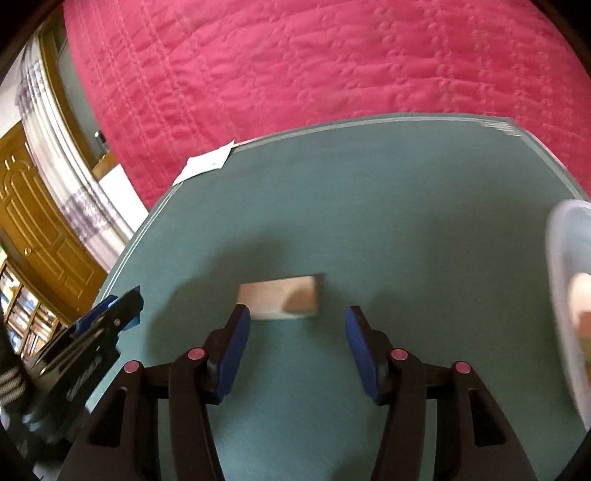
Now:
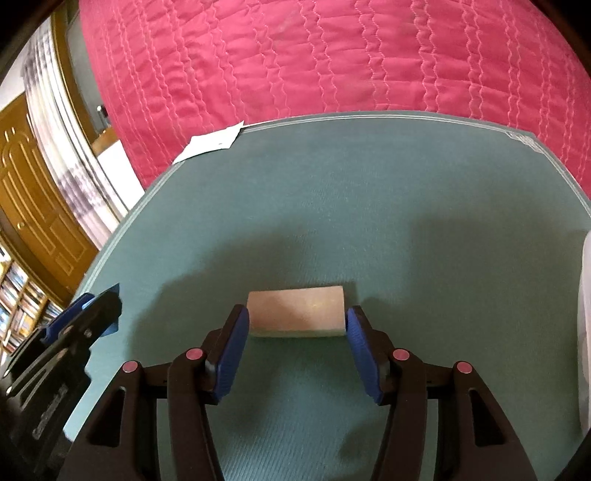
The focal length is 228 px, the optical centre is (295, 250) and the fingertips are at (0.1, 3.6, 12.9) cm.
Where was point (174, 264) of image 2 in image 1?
[177, 274]
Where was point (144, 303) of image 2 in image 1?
[155, 306]
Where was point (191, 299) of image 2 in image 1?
[193, 299]
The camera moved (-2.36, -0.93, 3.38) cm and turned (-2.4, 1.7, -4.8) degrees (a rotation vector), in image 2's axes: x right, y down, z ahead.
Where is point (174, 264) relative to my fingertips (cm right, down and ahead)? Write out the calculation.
Same point in image 1: (177, 274)
Lens distortion: too large to triangulate
Estimated depth ≈ 19.9 cm
Right of the camera ≈ -11.8 cm
Down from the camera ≈ 1.4 cm
From the fingertips = (right, down, depth) - fingertips = (-11.8, 1.4, 19.9) - (0.1, 3.6, 12.9) = (-11.9, -2.2, 7.0) cm
Is that point where the fingertips would close? no
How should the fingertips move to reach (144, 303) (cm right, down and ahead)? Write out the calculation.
Same point in image 1: (155, 306)
Lens distortion: significant, but it mostly cancels in the depth
Without the rotation = (155, 306) rotated by (2.4, -1.7, 4.8) degrees = (143, 285)
Disparity in y = 285 - 303 = -18 px
Pixels from centre = 285 - 250 = 35 px
Depth = (focal length * move down - pixels from centre * move ahead) / disparity = (228 * (-0.93) - 35 * 3.38) / (-18) = (-212.04 - 118.3) / (-18) = -330.34 / (-18) = 18.4 cm
Right of the camera ≈ -14.9 cm
Down from the camera ≈ 5.1 cm
From the fingertips = (right, down, depth) - fingertips = (-14.9, 5.1, 18.4) - (0.1, 3.6, 12.9) = (-15.0, 1.5, 5.5) cm
Is that point where the fingertips would close? no
